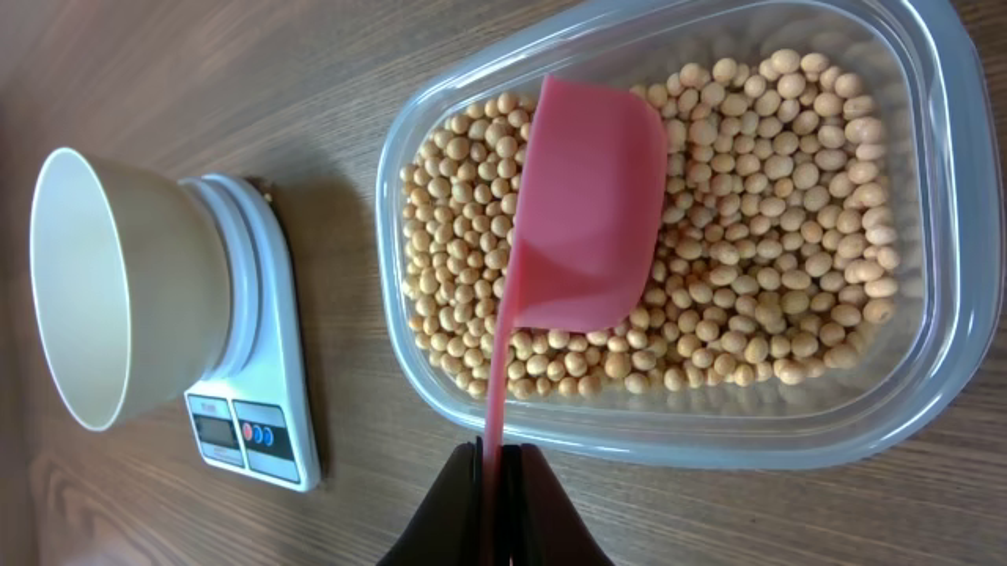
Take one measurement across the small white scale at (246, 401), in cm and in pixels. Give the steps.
Real span ≈ 21.7 cm
Opposite edges: (215, 175), (258, 479)
Span in the image = √((258 − 215)² + (479 − 175)²) = 307 px
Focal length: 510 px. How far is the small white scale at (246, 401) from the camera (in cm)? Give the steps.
Distance = focal length × real span ÷ span in the image = 510 × 21.7 ÷ 307 = 36.0 cm
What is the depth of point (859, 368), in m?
0.121
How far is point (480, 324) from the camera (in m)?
0.167
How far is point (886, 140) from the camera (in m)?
0.123
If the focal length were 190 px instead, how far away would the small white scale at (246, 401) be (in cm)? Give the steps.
Distance = focal length × real span ÷ span in the image = 190 × 21.7 ÷ 307 = 13.4 cm
